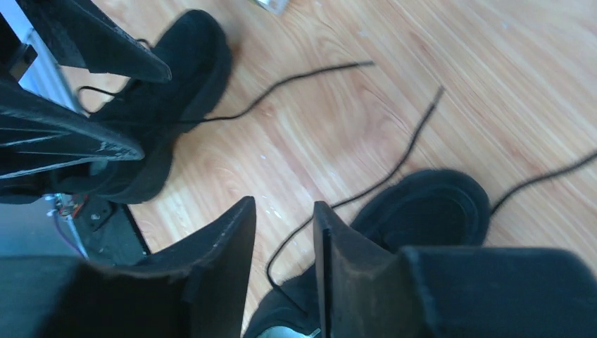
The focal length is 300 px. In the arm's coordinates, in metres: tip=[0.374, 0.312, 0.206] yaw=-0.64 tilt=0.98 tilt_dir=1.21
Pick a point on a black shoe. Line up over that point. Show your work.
Black shoe: pixel (429, 211)
Spot straight below the gripper: (357, 191)
Gap right in the picture ≈ 0.068 m
Gap up in the picture ≈ -0.013 m
Picture right, in the arm's axes = (cos(yaw), sin(yaw)) = (cos(-0.64), sin(-0.64)) = (0.802, -0.597)
Picture up, in the arm's axes = (-sin(yaw), cos(yaw)) = (0.597, 0.802)
Move = gap right × picture right + gap up × picture up = 0.068 × (0.802, -0.597) + (-0.013) × (0.597, 0.802) = (0.047, -0.051) m
Target = tip + move = (0.374, 0.312) + (0.047, -0.051) = (0.421, 0.261) m
Distance to move = √(0.047² + (-0.051)²) = 0.069 m
Lined up before moving (within 0.02 m)? 0.069 ≥ 0.02, so no
